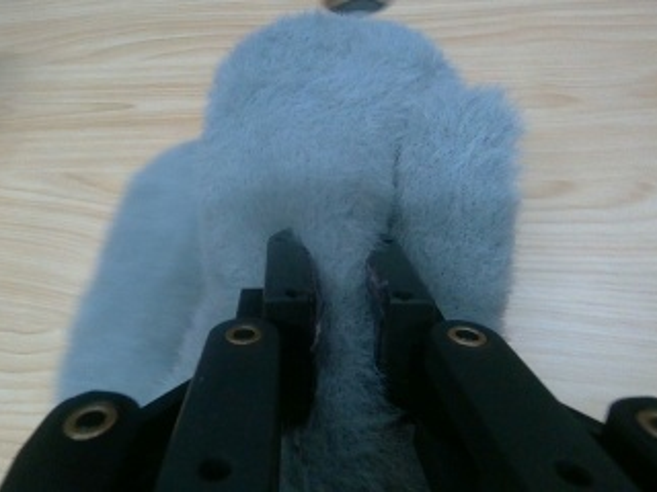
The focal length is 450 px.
Query: Could you tell me how far apart pixel x=479, y=220 and pixel x=456, y=273 really are?
Result: 1.5 cm
Query: What's the camera's distance to pixel x=113, y=181?
Result: 24.9 cm
Query: what depth is pixel x=144, y=78 at
Result: 29.4 cm
Query: is pixel x=479, y=220 further away than 20 cm from cam
Yes or no?
Result: No
